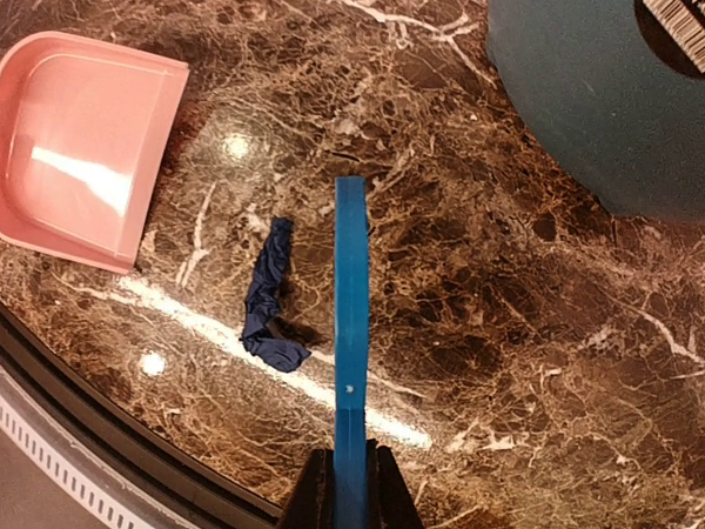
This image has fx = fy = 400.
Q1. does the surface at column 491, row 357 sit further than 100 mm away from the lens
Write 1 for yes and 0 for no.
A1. 1

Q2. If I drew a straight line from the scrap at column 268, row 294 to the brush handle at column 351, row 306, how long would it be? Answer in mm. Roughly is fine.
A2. 143 mm.

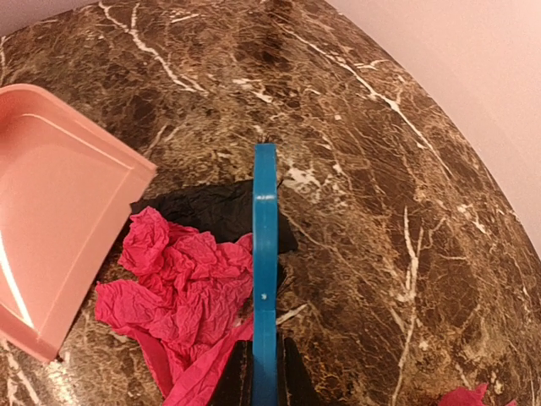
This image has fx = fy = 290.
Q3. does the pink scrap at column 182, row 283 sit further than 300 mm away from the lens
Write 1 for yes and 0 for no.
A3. 0

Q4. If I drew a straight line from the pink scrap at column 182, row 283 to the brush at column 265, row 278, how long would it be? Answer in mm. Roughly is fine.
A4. 75 mm.

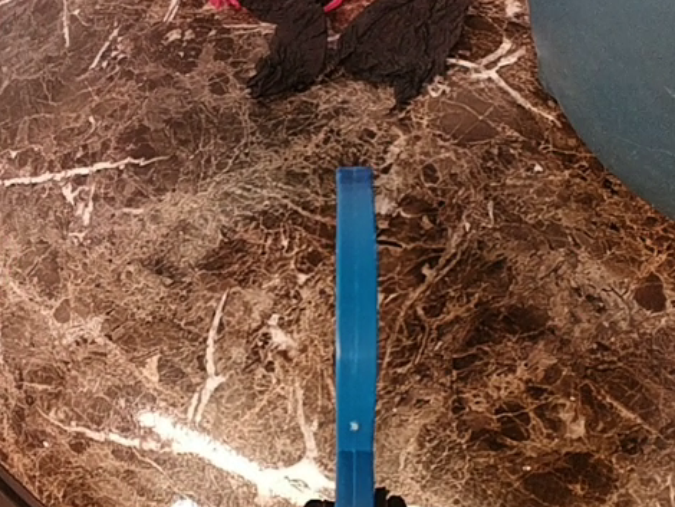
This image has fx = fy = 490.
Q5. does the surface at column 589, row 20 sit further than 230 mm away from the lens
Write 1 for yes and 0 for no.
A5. 0

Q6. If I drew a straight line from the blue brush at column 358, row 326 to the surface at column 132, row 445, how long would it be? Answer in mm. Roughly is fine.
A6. 219 mm.

